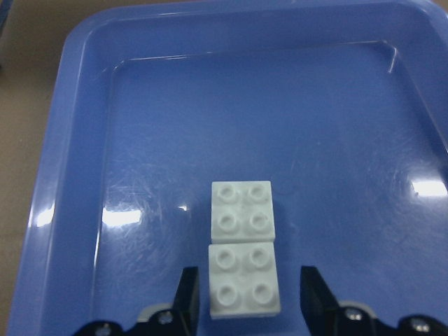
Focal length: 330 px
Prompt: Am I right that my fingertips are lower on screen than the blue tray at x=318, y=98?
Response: Yes.

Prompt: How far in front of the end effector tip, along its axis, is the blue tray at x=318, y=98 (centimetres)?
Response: 8.2 cm.

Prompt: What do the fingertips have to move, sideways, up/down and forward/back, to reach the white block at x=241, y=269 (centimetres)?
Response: Left 0.4 cm, up 1.0 cm, back 0.4 cm.

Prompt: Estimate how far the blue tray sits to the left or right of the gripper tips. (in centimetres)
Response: Right 5.4 cm.

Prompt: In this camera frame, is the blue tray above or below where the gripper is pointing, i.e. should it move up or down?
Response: Up.

